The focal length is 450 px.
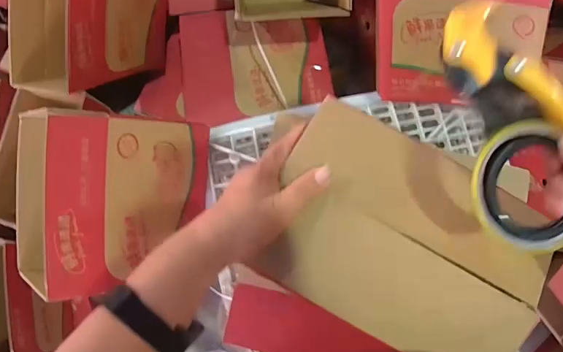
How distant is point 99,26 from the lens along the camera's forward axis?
710 mm

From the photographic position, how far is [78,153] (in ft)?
1.874

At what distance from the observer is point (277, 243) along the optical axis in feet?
1.237

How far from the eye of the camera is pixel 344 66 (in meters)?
1.104

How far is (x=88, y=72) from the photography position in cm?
71.2

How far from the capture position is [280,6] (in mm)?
863

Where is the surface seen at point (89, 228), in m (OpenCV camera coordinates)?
(-0.270, 0.071, 0.586)

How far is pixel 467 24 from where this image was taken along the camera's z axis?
24.0 cm

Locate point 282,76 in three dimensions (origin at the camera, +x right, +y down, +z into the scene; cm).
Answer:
(0.1, -18.3, 81.6)

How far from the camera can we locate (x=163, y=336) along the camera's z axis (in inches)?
12.15

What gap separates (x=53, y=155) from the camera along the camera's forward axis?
535 mm
